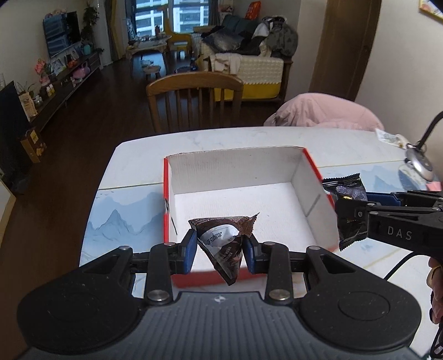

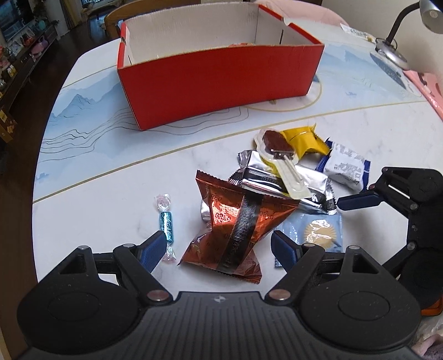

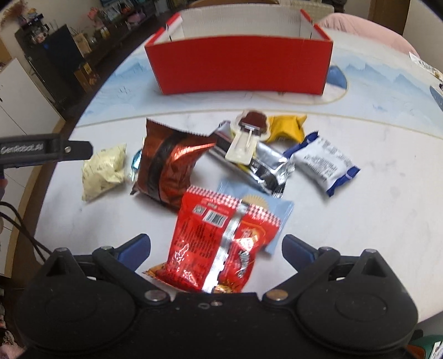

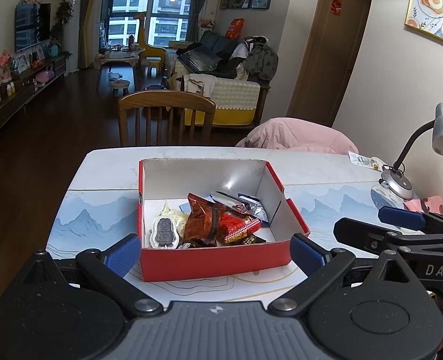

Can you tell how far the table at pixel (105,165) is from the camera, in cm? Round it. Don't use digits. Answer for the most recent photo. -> Fifty-seven centimetres.
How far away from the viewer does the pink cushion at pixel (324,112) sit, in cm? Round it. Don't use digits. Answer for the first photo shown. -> Seventy-six centimetres.
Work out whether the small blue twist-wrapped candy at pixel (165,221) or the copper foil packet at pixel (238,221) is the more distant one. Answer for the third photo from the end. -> The small blue twist-wrapped candy.
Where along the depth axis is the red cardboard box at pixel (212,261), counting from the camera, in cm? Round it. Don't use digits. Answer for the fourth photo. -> Thirty-four centimetres.
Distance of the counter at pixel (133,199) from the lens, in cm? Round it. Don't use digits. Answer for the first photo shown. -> Forty-three centimetres.
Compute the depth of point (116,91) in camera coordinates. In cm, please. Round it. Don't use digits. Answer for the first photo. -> Two hundred forty-eight centimetres.
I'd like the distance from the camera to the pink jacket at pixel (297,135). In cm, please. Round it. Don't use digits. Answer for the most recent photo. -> Ninety-six centimetres.
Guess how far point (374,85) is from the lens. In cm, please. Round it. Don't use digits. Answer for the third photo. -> Thirty centimetres.
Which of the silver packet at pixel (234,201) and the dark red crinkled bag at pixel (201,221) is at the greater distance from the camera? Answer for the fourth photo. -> The silver packet.
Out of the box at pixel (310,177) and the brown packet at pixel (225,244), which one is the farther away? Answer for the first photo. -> The box.
